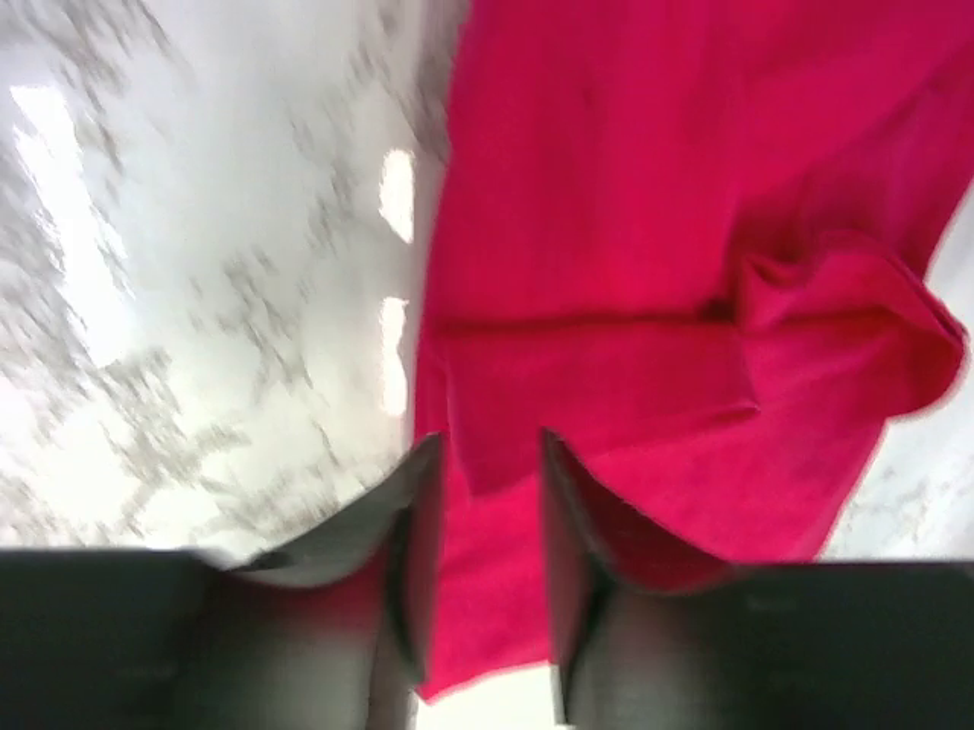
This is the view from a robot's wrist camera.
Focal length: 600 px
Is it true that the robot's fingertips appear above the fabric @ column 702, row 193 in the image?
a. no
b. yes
a
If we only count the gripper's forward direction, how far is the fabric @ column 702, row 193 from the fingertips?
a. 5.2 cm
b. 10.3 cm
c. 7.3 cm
c
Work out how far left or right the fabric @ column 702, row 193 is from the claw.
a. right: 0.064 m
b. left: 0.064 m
a
